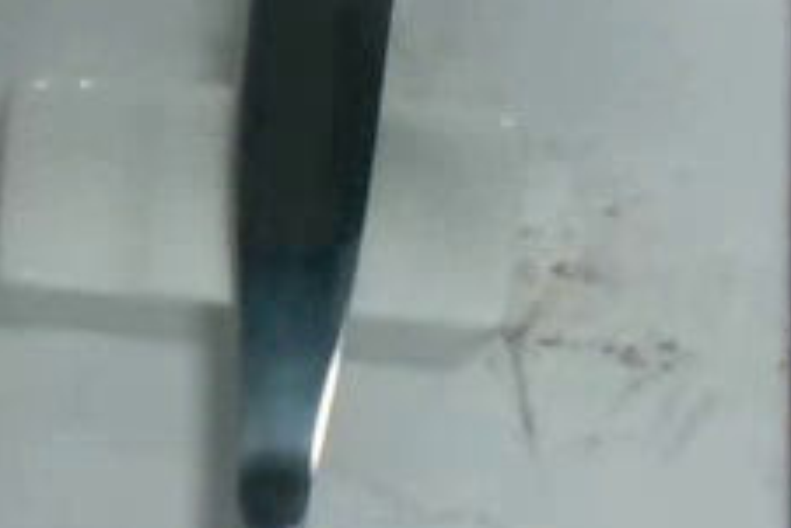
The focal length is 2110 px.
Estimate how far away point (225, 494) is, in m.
0.312
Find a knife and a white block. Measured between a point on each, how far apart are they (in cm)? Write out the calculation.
Knife: pixel (316, 162), depth ≈ 29.2 cm
White block: pixel (117, 190), depth ≈ 30.1 cm
Difference across the image ≈ 2.8 cm
Depth difference = 30.1 - 29.2 = 0.9 cm
Total distance = √(difference across the image² + depth difference²) = √(2.8² + 0.9²) = 2.9 cm
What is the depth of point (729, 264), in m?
0.304
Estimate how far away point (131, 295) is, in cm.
30.2
